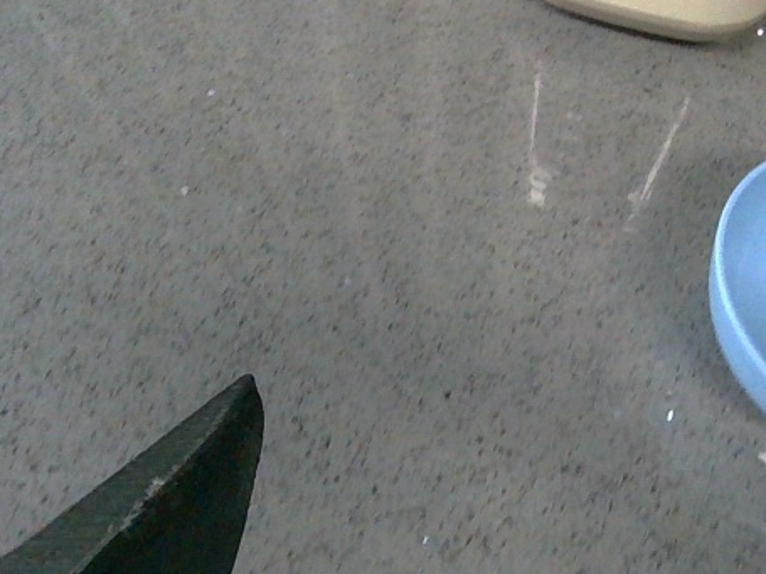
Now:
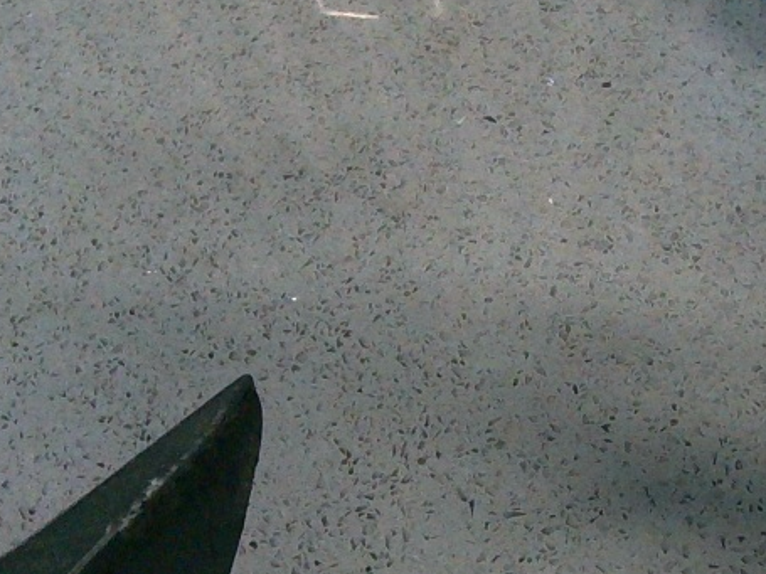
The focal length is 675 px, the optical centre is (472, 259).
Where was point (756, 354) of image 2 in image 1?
out of view
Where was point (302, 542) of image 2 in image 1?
out of view
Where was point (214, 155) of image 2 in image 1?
[497, 426]
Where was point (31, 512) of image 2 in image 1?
out of view
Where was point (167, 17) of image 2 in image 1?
[462, 260]
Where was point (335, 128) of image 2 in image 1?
[616, 428]
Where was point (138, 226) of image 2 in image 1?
[419, 486]
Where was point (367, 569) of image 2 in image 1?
out of view
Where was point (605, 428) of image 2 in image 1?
out of view
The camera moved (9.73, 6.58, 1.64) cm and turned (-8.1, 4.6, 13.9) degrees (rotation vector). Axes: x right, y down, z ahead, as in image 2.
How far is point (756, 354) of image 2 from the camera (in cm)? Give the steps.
Same point in image 1: out of view, so can't triangulate
Depth by eye ≈ 21.4 cm
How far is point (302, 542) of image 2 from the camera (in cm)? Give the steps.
Same point in image 1: out of view, so can't triangulate
Depth by eye ≈ 19.5 cm
